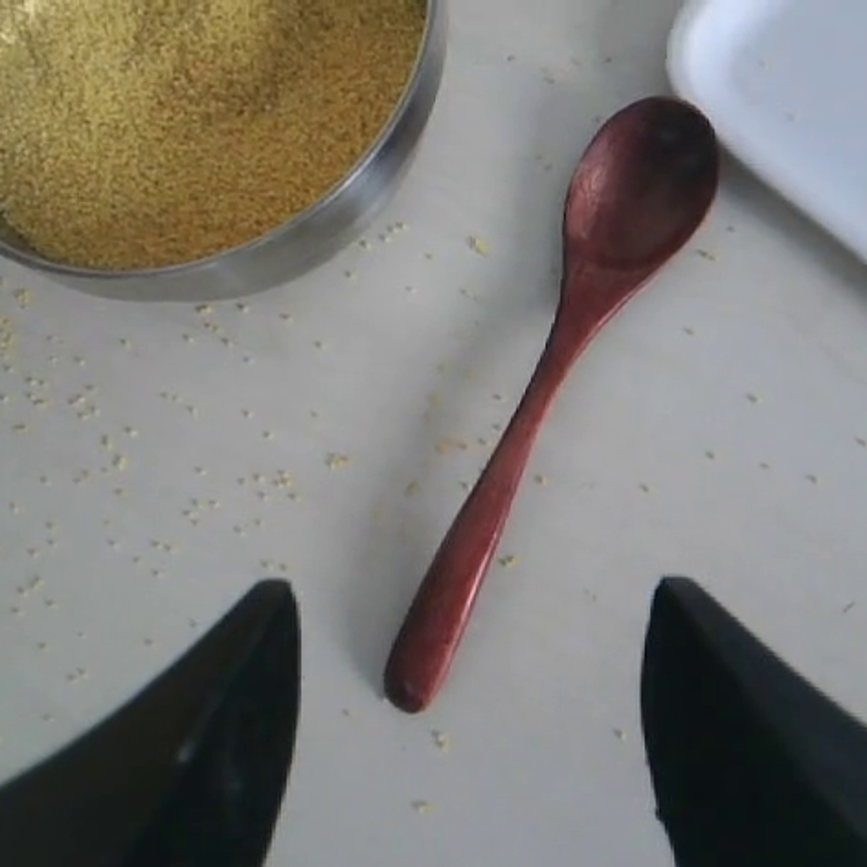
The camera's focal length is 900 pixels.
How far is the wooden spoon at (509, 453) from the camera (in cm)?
24.6
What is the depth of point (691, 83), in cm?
26.3
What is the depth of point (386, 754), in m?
0.24
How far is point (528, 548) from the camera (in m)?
0.25
